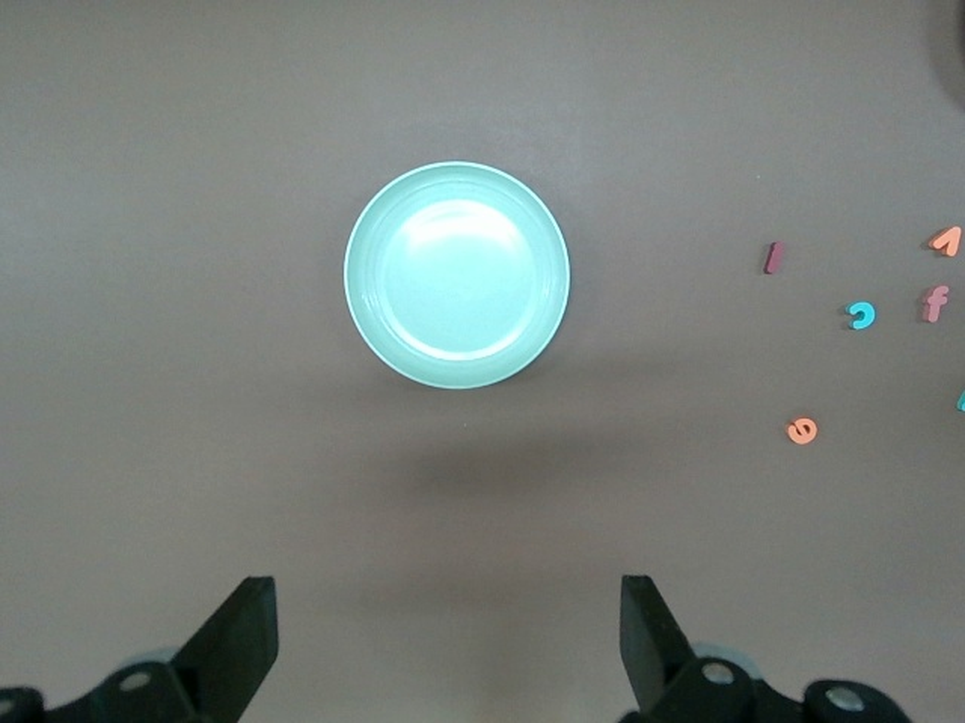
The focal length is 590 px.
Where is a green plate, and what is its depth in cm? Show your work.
Location: (457, 264)
Endpoints: (376, 195), (535, 354)
Span in pixels = √((535 - 376)² + (354 - 195)²) = 225 px
Real span ≈ 19.6 cm
Depth = focal length × real span / span in pixels = 590 × 19.6 / 225 = 51.4 cm
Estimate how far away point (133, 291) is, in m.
0.54
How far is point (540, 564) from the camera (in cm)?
58.7
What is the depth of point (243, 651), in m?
0.13
